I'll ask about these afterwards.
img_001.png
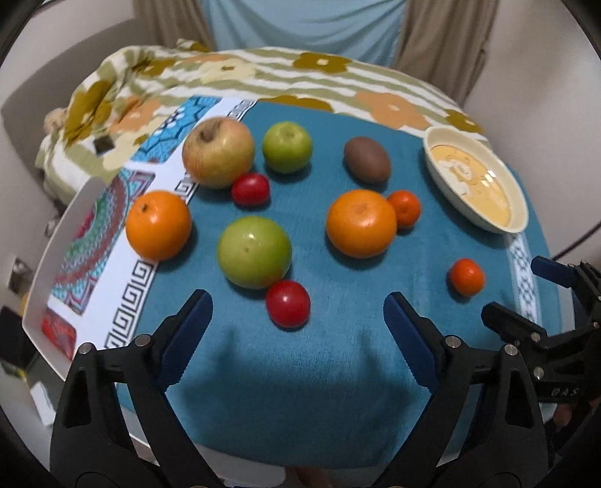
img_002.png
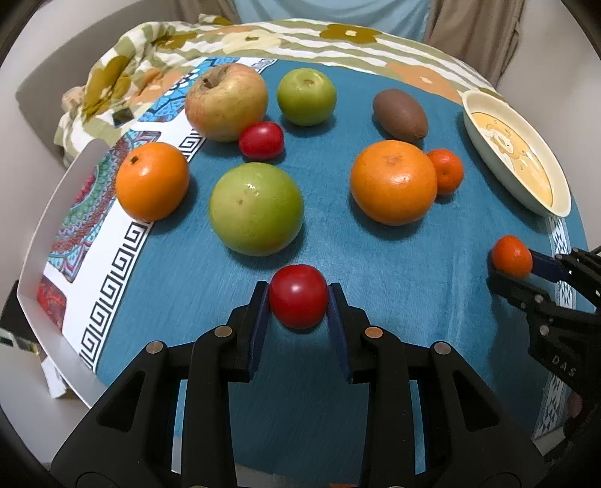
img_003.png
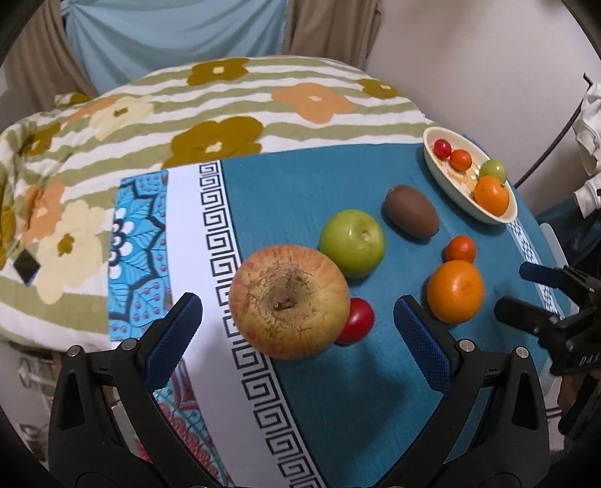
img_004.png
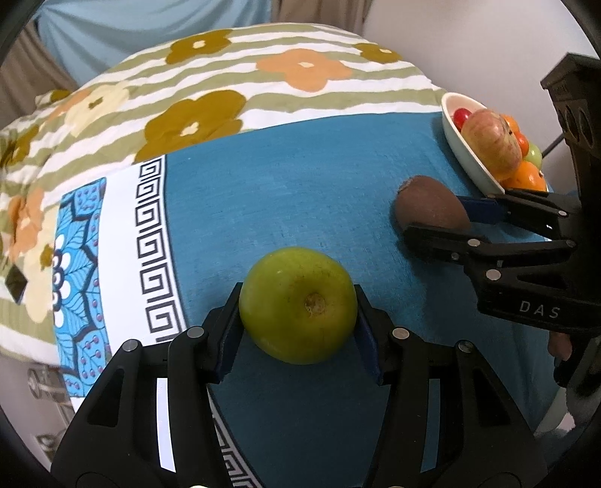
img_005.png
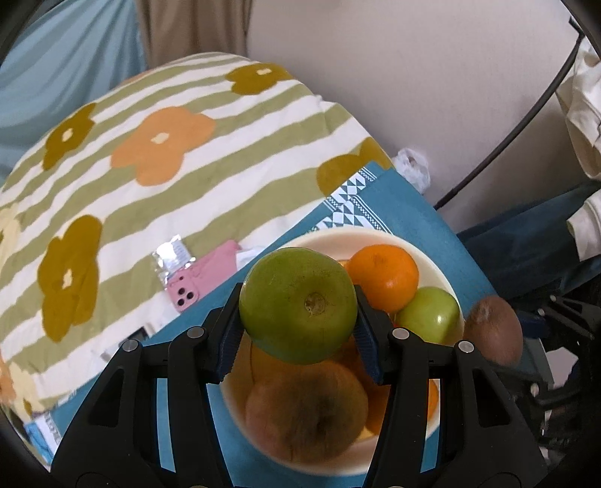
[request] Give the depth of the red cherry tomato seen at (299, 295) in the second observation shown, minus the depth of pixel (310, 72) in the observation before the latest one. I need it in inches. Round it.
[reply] -18 in
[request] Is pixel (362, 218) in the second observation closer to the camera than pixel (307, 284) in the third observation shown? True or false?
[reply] false
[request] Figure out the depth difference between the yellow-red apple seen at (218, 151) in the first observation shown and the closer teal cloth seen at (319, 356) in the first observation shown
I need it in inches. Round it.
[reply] 1 in
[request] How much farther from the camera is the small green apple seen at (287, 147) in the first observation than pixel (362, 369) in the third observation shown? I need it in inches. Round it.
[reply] 2 in
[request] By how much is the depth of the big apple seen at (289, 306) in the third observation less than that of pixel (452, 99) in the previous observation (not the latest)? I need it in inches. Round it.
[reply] 4 in
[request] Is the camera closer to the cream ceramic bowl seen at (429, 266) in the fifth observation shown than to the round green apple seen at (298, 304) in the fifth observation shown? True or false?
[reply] false
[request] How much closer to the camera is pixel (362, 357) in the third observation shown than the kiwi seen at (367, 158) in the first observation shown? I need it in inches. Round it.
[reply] 3 in
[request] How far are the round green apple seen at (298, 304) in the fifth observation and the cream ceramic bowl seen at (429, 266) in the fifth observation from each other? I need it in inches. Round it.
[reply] 6 in
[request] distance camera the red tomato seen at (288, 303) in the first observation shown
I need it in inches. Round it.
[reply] 6 in
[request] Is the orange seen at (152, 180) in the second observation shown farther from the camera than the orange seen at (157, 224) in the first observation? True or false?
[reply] false
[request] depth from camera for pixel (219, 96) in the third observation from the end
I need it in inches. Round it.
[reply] 26 in
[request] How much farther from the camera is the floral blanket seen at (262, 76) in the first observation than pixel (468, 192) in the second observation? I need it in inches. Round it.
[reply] 25 in
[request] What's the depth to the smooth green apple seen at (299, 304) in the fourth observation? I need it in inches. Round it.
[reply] 3 in
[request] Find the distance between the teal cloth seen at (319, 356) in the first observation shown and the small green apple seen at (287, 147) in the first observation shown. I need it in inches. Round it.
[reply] 7 in
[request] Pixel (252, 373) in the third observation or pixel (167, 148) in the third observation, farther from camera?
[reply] pixel (167, 148) in the third observation
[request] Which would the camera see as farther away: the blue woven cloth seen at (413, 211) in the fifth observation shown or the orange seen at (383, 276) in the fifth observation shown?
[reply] the blue woven cloth
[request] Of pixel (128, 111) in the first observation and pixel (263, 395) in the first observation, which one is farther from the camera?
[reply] pixel (128, 111) in the first observation
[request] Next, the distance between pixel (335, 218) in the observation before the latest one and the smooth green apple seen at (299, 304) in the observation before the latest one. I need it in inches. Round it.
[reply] 3 in
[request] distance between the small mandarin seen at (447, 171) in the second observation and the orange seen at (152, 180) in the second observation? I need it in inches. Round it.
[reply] 8 in
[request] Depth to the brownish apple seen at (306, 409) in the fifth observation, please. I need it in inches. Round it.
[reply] 3 in
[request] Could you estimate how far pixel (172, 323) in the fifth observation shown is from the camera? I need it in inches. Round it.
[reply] 7 in
